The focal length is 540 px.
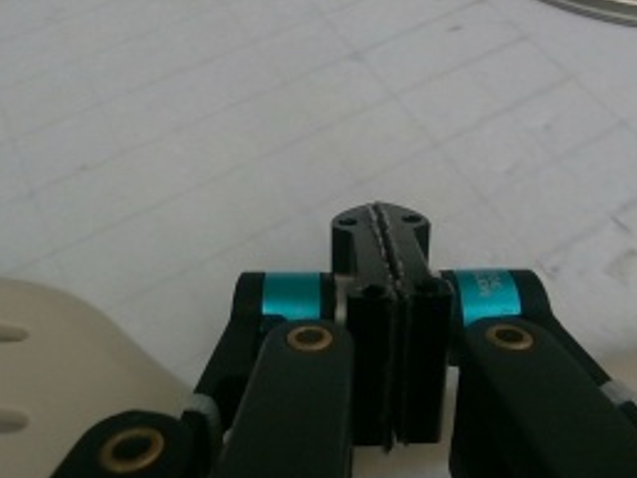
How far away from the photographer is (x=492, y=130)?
0.466 feet

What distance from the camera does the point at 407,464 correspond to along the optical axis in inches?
3.94

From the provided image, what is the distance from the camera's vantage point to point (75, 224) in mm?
129

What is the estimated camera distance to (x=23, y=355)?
9.4 cm

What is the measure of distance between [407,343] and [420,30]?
4.56 inches

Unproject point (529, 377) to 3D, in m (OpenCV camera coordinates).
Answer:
(0.024, 0.016, 0.062)

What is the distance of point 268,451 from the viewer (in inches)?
2.05

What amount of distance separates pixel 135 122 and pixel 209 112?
2.0cm

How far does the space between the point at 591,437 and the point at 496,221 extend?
0.081m

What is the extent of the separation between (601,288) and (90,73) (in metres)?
0.145

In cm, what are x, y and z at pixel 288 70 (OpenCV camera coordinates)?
(-0.9, -4.8, 15.3)

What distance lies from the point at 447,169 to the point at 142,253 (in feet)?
0.253

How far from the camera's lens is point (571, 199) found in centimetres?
13.1

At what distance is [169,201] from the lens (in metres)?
0.132

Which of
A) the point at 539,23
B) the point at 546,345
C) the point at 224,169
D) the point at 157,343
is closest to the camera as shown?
the point at 546,345

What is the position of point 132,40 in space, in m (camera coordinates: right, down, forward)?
(-0.055, -0.059, 0.159)

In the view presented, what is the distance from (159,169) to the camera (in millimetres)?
137

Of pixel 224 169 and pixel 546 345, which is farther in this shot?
pixel 224 169

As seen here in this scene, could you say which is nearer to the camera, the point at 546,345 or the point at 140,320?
the point at 546,345

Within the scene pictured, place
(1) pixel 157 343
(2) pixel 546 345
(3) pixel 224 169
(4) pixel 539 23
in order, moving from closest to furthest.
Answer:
(2) pixel 546 345
(1) pixel 157 343
(3) pixel 224 169
(4) pixel 539 23

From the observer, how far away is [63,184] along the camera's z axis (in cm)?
13.5

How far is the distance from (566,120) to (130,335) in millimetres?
122
